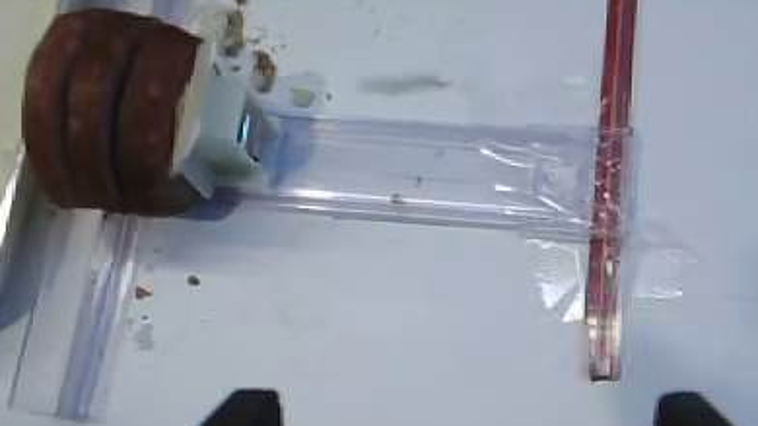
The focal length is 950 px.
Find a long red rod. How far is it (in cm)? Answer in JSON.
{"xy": [617, 57], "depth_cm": 33.9}
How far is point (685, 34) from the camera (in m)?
0.34
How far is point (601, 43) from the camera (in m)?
0.34
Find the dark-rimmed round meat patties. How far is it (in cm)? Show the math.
Pixel: (109, 137)
Opposite edges: (110, 210), (113, 10)
Size in the image = √((113 - 110)² + (210 - 10)²) = 200 px
Physical size ≈ 6.1 cm
Depth = focal length × physical size / size in the image = 950 × 6.1 / 200 = 29.0 cm
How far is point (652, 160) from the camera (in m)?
0.33
